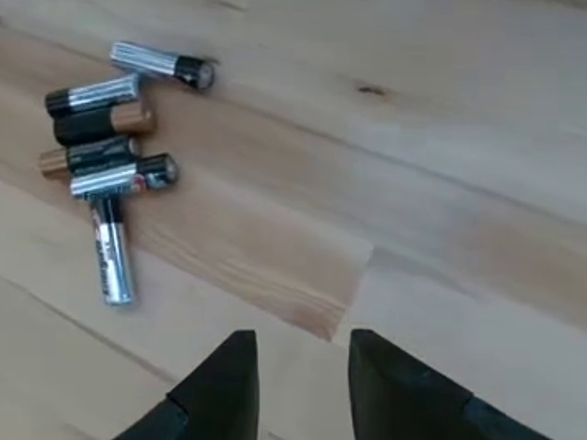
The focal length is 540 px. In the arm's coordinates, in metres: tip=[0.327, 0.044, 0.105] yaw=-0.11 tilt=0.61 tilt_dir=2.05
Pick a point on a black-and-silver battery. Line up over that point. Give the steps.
Black-and-silver battery: at (159, 63)
Spot straight below the gripper: (377, 349)
Gap right in the picture ≈ -0.091 m
Gap up in the picture ≈ 0.128 m
Picture right, in the arm's axes = (cos(yaw), sin(yaw)) = (cos(-0.11), sin(-0.11)) = (0.994, -0.110)
Picture up, in the arm's axes = (-sin(yaw), cos(yaw)) = (0.110, 0.994)
Move = gap right × picture right + gap up × picture up = -0.091 × (0.994, -0.110) + 0.128 × (0.110, 0.994) = (-0.076, 0.137) m
Target = tip + move = (0.327, 0.044) + (-0.076, 0.137) = (0.251, 0.181) m
Length of the move = √((-0.076)² + 0.137²) = 0.157 m
Lined up before the move (within 0.02 m)? 0.157 ≥ 0.02, so no
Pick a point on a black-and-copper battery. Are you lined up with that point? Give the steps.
Black-and-copper battery: at (126, 119)
Spot straight below the gripper: (377, 349)
Gap right in the picture ≈ -0.107 m
Gap up in the picture ≈ 0.103 m
Picture right, in the arm's axes = (cos(yaw), sin(yaw)) = (cos(-0.11), sin(-0.11)) = (0.994, -0.110)
Picture up, in the arm's axes = (-sin(yaw), cos(yaw)) = (0.110, 0.994)
Move = gap right × picture right + gap up × picture up = -0.107 × (0.994, -0.110) + 0.103 × (0.110, 0.994) = (-0.095, 0.114) m
Target = tip + move = (0.327, 0.044) + (-0.095, 0.114) = (0.232, 0.158) m
Length of the move = √((-0.095)² + 0.114²) = 0.148 m
Lined up (within 0.02 m)? 0.148 ≥ 0.02, so no
